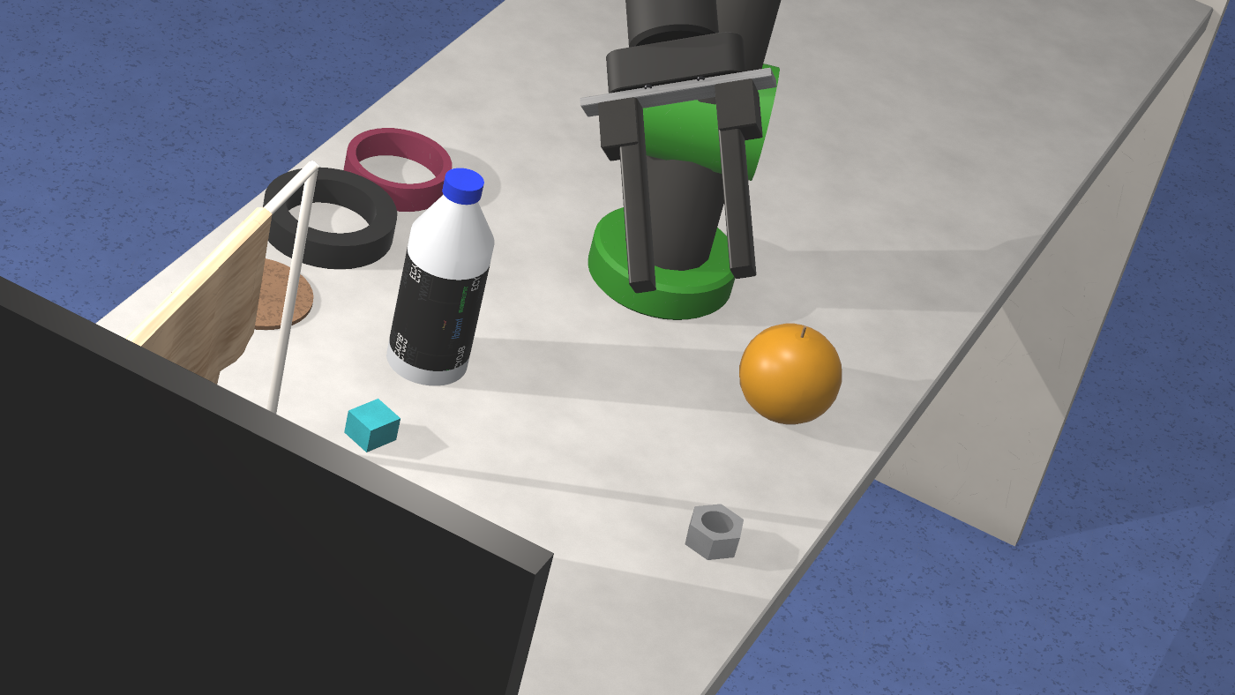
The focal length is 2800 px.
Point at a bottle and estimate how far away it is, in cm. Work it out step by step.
Pixel: (442, 285)
Opposite edges: (403, 268), (485, 285)
Apparent size = √((485 − 403)² + (285 − 268)²) = 84 px
True size ≈ 6.4 cm
Depth = focal length × true size / apparent size = 2800 × 6.4 / 84 = 213.3 cm
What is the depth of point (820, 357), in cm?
221.9
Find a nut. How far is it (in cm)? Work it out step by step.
Pixel: (714, 532)
Opposite edges: (689, 525), (739, 538)
Apparent size = √((739 − 689)² + (538 − 525)²) = 52 px
True size ≈ 3.9 cm
Depth = focal length × true size / apparent size = 2800 × 3.9 / 52 = 210.0 cm
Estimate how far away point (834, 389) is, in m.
2.230
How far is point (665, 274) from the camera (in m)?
2.329
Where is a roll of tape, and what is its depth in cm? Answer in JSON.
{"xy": [336, 244], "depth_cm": 228.6}
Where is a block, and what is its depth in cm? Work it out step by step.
Pixel: (372, 425)
Opposite edges: (347, 435), (396, 415)
Apparent size = √((396 − 347)² + (435 − 415)²) = 53 px
True size ≈ 4.0 cm
Depth = focal length × true size / apparent size = 2800 × 4.0 / 53 = 211.3 cm
